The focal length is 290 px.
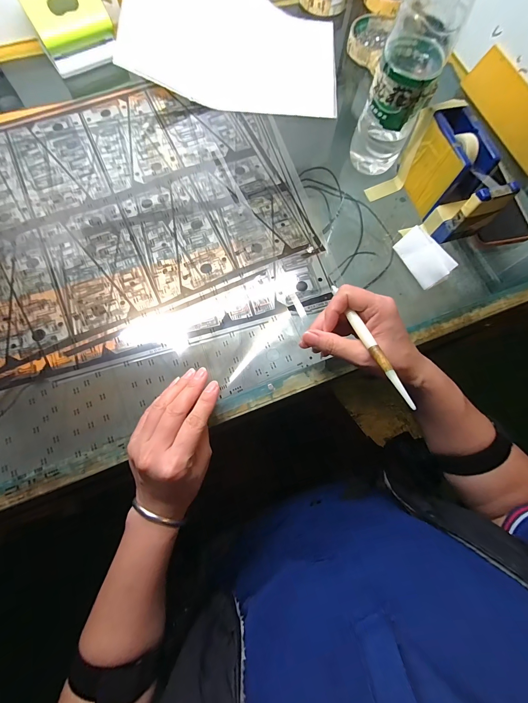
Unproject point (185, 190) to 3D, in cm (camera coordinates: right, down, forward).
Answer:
(-10.1, -20.9, 37.7)

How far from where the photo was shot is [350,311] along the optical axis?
0.904 feet

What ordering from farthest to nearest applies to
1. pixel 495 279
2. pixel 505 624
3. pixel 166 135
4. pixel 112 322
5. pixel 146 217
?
pixel 495 279 > pixel 166 135 > pixel 146 217 > pixel 112 322 > pixel 505 624

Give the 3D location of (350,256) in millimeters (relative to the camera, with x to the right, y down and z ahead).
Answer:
(168, -184, 563)

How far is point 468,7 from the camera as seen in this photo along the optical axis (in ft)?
1.429

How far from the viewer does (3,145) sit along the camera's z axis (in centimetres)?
38.8

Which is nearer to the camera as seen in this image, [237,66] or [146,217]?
[146,217]

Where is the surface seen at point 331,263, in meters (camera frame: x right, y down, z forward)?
(0.131, -0.169, 0.563)

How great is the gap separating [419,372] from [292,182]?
0.290 metres

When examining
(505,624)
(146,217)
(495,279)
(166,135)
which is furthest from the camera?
(495,279)

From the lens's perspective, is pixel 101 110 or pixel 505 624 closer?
pixel 505 624

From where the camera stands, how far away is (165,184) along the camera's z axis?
1.238ft

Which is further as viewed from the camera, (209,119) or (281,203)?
(209,119)

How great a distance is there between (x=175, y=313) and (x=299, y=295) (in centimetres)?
14.3

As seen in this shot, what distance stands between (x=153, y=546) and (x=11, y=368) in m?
0.234

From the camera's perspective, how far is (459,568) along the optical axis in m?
0.198

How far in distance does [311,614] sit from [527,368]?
4.885 ft

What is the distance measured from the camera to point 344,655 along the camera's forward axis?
0.560ft

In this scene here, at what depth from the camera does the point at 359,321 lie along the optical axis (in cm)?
27.1

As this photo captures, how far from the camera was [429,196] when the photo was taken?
13.84 inches

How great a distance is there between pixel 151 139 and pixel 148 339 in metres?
0.293

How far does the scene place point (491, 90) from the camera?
1.408 ft

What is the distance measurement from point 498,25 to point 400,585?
2.285 feet
